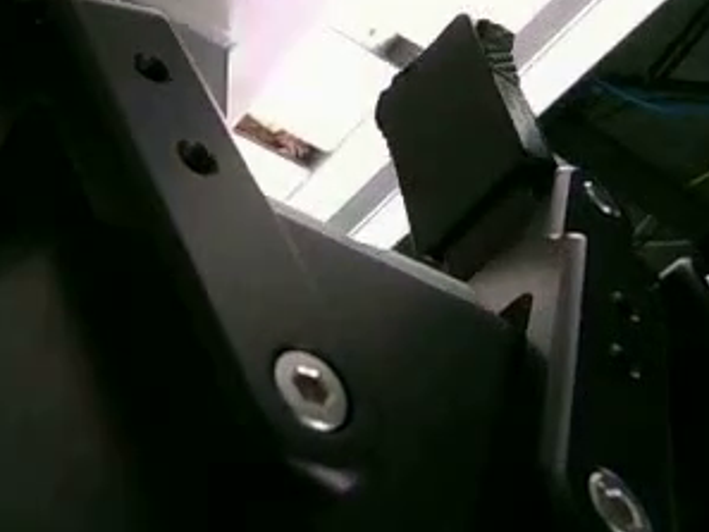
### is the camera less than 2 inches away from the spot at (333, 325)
no

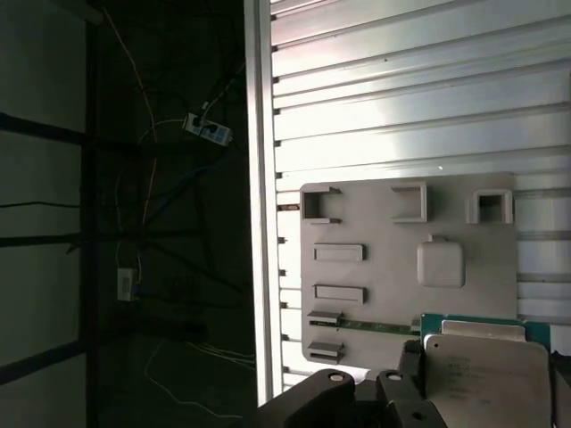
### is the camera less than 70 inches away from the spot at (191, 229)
yes

